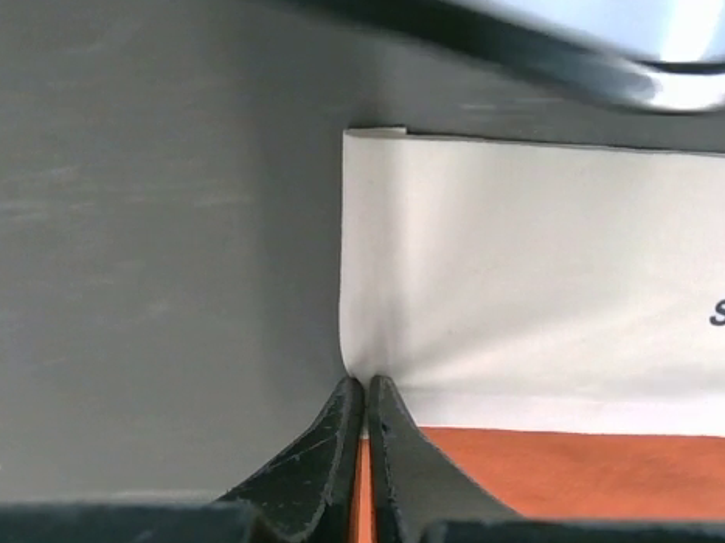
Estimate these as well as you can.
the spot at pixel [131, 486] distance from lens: 0.166 m.
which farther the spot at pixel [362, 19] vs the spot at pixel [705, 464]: The spot at pixel [705, 464].
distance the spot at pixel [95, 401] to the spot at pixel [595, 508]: 0.139 m.
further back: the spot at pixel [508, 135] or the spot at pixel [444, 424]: The spot at pixel [444, 424].
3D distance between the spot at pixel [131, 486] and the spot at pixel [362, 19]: 0.134 m.
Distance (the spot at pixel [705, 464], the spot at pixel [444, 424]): 0.074 m.
